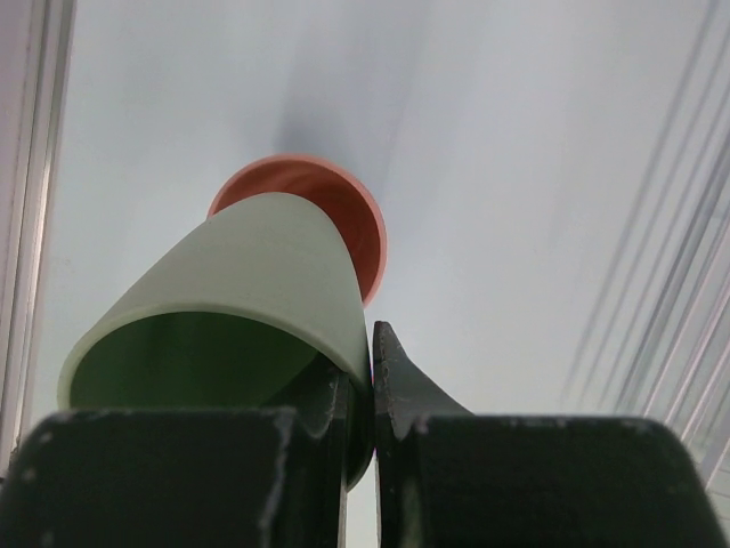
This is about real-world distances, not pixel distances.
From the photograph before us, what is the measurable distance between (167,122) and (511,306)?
1.033 ft

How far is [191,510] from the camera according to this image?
30 millimetres

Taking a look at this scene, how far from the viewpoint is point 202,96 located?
0.35 meters

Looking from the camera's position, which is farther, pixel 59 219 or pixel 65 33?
pixel 59 219

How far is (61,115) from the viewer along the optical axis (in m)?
0.36

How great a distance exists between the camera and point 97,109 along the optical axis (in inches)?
13.87

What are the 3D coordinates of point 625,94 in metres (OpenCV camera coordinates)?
(0.192, -0.137, 0.330)

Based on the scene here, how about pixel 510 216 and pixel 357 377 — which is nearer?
pixel 357 377

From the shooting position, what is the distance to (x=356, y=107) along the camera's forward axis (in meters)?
0.34

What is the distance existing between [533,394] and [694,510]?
1.245 ft

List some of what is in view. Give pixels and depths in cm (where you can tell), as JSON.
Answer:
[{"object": "pale green cup", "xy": [228, 297], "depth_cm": 9.5}, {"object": "salmon-red cup", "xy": [363, 223]}]

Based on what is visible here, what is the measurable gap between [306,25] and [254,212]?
25.5 cm

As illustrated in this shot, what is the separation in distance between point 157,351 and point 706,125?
39.7 centimetres

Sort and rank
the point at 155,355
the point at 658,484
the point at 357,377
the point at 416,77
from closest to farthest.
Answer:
the point at 658,484, the point at 357,377, the point at 155,355, the point at 416,77

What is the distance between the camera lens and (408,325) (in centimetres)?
37.6

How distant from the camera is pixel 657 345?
1.203 feet

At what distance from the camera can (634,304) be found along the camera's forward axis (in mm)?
361

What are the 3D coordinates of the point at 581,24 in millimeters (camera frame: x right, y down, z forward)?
(155, -185, 322)
